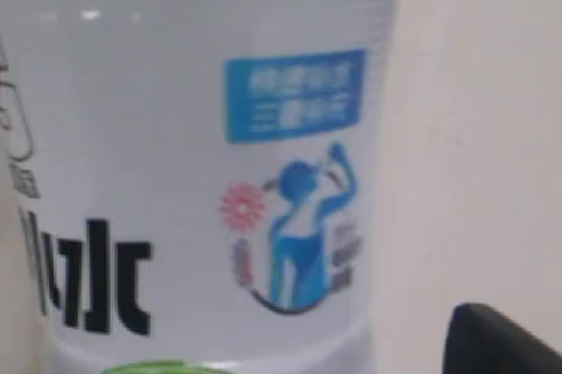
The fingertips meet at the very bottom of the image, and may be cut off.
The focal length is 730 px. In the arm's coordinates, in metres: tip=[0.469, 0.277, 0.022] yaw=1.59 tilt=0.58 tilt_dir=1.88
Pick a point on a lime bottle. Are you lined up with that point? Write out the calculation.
Lime bottle: at (182, 195)
Where the gripper would land: (218, 357)
Gap right in the image ≈ -0.011 m
Gap up in the image ≈ 0.030 m
Image right, in the arm's axes = (cos(yaw), sin(yaw)) = (cos(1.59), sin(1.59)) = (-0.019, 1.000)
Image up, in the arm's axes = (-sin(yaw), cos(yaw)) = (-1.000, -0.019)
Move = gap right · image right + gap up · image up = -0.011 · (-0.019, 1.000) + 0.030 · (-1.000, -0.019) = (-0.030, -0.012) m
Target = tip + move = (0.469, 0.277) + (-0.030, -0.012) = (0.439, 0.265) m
Length of the move = √((-0.030)² + (-0.012)²) = 0.032 m
Lined up (within 0.02 m)? 0.032 ≥ 0.02, so no
